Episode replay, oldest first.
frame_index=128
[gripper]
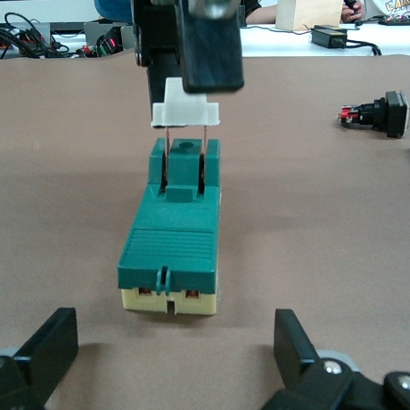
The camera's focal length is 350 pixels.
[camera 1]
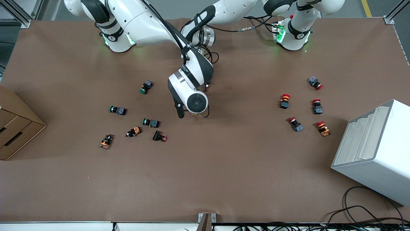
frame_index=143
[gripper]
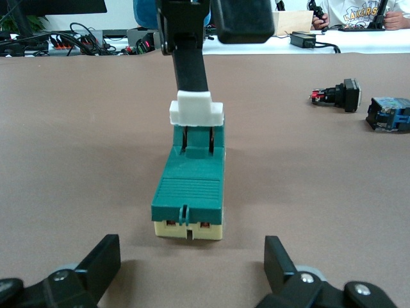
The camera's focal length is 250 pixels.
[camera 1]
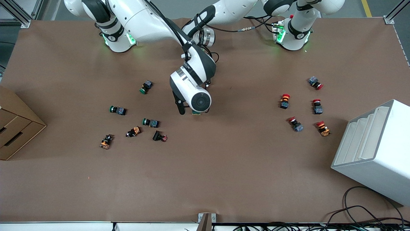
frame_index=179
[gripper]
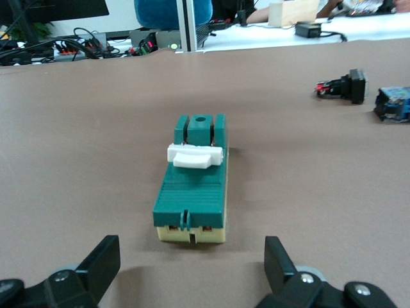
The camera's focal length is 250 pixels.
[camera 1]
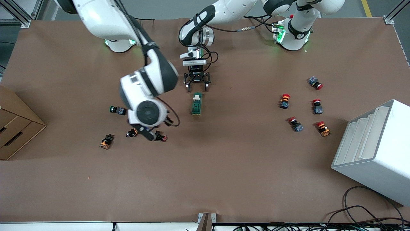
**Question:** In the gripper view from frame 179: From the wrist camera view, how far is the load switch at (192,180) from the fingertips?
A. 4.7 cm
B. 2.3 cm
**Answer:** A

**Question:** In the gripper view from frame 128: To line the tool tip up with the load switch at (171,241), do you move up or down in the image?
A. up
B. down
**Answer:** A

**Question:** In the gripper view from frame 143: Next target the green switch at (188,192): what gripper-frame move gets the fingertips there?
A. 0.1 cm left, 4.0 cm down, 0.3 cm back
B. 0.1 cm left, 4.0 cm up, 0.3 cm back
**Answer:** B

